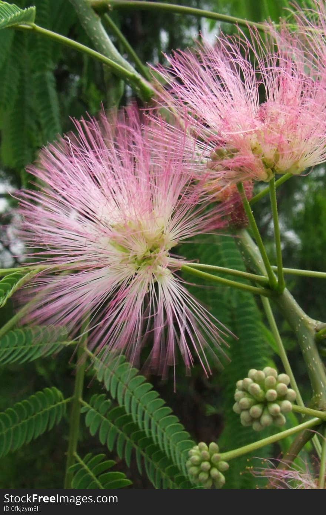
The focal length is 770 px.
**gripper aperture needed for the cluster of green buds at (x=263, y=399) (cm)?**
1.3 cm.

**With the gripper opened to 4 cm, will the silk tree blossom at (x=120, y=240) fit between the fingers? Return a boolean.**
False

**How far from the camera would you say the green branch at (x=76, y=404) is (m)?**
0.195 m.

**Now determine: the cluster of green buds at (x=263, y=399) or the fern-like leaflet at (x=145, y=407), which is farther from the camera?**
The fern-like leaflet.

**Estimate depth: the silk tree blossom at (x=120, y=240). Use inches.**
6.8 in.

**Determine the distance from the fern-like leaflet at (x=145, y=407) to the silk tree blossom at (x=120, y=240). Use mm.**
45 mm.

